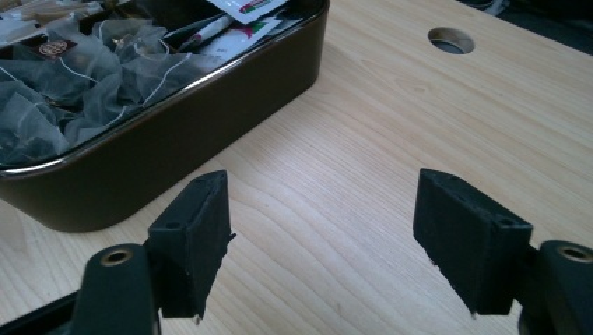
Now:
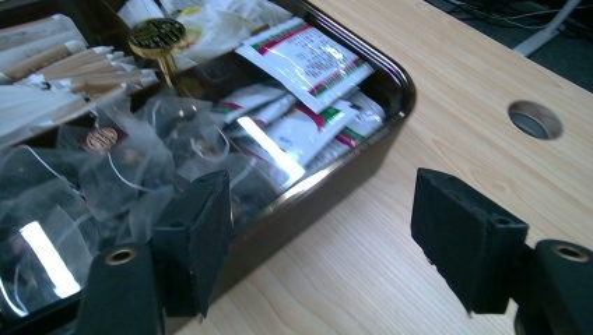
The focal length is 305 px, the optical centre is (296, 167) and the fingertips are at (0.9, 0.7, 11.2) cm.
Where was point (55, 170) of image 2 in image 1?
[12, 74]
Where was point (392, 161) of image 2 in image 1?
[325, 77]
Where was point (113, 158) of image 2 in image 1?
[64, 59]
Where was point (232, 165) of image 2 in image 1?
[171, 60]
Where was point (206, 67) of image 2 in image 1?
[148, 1]
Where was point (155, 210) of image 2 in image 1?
[104, 92]
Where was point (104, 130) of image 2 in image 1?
[54, 42]
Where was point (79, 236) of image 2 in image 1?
[38, 114]
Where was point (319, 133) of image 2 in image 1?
[249, 39]
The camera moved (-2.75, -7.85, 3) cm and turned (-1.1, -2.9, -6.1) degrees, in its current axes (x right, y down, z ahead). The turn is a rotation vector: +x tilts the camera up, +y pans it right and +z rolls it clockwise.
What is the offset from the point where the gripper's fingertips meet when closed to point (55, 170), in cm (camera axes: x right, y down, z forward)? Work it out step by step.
In image 1: (12, 74)
Lens distortion: small
Corrected for the turn = (12, 74) rotated by (1.1, 2.9, 6.1) degrees = (49, 44)
Shift in y = 44 - 170 = -126 px
Pixels from centre = 44 - 167 = -123 px
Depth = (focal length * move down - pixels from centre * move ahead) / shift = (305 * (-7.85) - (-123) * 3) / (-126) = (-2394.25 - (-369)) / (-126) = -2025.25 / (-126) = 16.1 cm
Right of the camera: about -12.9 cm
Down from the camera: about 0.2 cm
From the fingertips = (right, down, depth) - fingertips = (-12.9, 0.2, 16.1) - (0.9, 0.7, 11.2) = (-13.8, -0.5, 4.9) cm
Between the fingers? no
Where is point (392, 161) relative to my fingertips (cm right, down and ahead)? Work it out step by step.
In image 1: (325, 77)
Lens distortion: small
Corrected for the turn = (325, 77) rotated by (1.1, 2.9, 6.1) degrees = (351, 74)
Shift in y = 74 - 161 = -87 px
Pixels from centre = 74 - 167 = -93 px
Depth = (focal length * move down - pixels from centre * move ahead) / shift = (305 * (-7.85) - (-93) * 3) / (-87) = (-2394.25 - (-279)) / (-87) = -2115.25 / (-87) = 24.3 cm
Right of the camera = (x - centre x) * depth / focal length = (392 - 296) * 24.3 / 305 = 7.6 cm
Down from the camera = (y - centre y) * depth / focal length = (161 - 167) * 24.3 / 305 = -0.5 cm
From the fingertips = (right, down, depth) - fingertips = (7.6, -0.5, 24.3) - (0.9, 0.7, 11.2) = (6.7, -1.2, 13.1) cm
Between the fingers? no
